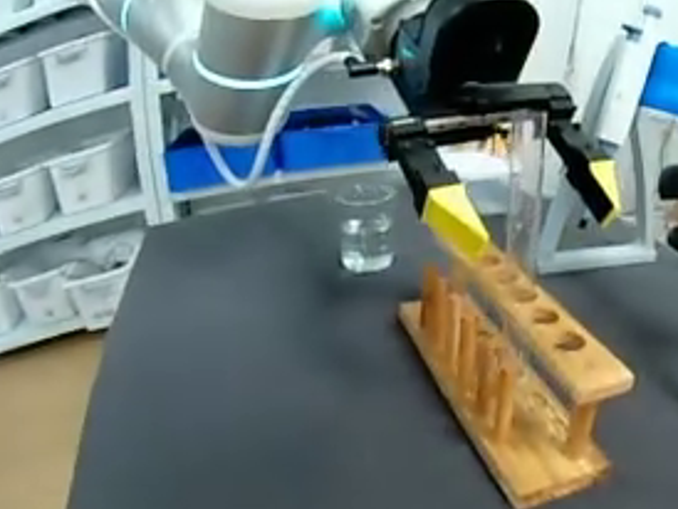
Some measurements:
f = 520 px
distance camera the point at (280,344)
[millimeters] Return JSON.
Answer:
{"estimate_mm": 469}
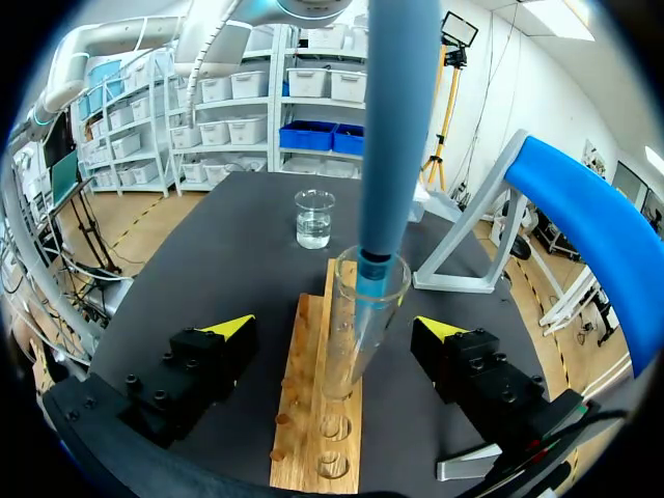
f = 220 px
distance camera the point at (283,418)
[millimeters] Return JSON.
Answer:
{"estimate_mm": 148}
